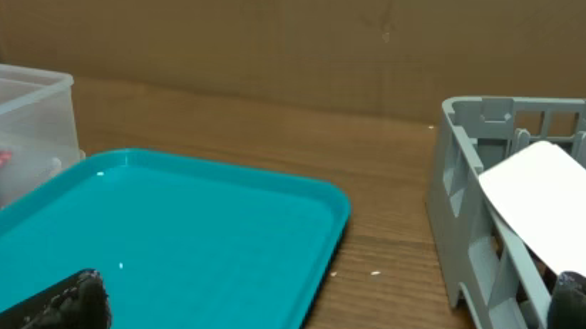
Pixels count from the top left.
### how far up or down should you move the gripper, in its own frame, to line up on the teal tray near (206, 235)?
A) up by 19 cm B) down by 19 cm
B) down by 19 cm

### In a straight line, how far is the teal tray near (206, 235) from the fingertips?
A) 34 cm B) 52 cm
A) 34 cm

